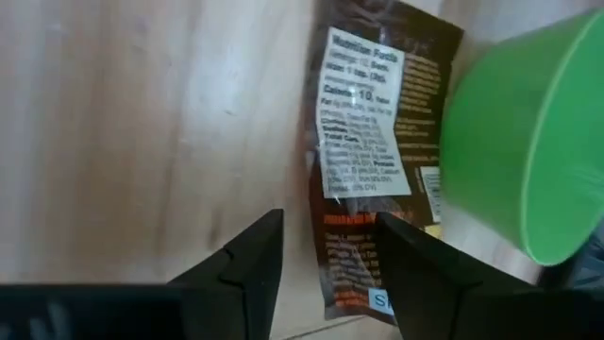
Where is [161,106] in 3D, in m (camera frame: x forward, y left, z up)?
(0.087, 0.040, 0.019)

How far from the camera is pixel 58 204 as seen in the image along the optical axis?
0.08 m

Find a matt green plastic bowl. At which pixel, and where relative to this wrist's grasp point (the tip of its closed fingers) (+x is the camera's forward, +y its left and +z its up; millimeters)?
(528, 142), offset (1, -72, 29)

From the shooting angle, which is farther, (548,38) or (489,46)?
(489,46)

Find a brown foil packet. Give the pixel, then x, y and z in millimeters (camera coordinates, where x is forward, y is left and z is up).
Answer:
(378, 170), at (119, -30, 0)

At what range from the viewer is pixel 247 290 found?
61mm

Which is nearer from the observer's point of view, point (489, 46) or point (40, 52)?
point (40, 52)

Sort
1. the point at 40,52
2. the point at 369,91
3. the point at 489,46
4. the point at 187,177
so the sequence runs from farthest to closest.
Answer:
the point at 489,46 > the point at 369,91 > the point at 187,177 > the point at 40,52

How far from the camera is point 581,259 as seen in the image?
0.873 feet

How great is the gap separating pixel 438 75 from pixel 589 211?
0.409 ft

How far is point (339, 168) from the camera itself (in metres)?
0.11

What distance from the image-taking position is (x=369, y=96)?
0.12 meters

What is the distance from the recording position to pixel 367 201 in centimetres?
11.2

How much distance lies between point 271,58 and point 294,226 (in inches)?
2.46

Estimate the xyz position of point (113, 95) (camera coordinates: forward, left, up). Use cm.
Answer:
(8.1, 5.0, 2.0)

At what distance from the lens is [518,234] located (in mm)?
127

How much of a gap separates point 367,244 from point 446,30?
0.340 feet

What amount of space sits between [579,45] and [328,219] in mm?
163

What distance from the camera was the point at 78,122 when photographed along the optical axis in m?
0.08
